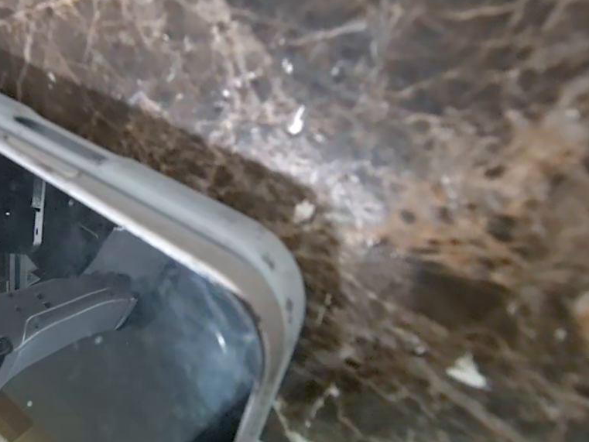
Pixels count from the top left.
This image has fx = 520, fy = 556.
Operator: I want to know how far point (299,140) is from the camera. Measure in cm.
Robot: 8.2 centimeters
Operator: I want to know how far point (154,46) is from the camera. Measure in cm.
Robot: 8.5 centimeters
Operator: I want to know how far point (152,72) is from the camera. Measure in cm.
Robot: 8.7 centimeters
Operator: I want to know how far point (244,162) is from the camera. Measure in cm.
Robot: 8.6 centimeters
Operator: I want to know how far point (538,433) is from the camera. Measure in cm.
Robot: 8.4 centimeters
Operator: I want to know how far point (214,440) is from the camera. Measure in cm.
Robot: 8.8 centimeters
